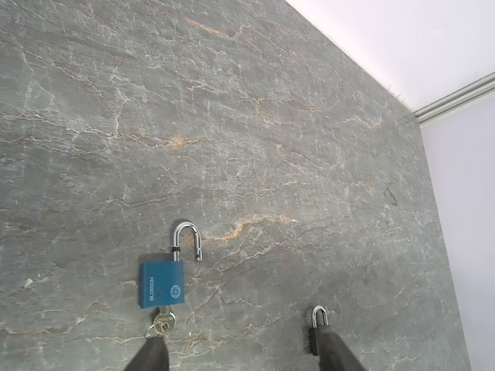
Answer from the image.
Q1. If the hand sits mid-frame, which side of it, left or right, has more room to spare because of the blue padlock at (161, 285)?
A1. Right

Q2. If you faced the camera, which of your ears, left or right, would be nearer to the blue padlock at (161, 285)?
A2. Right

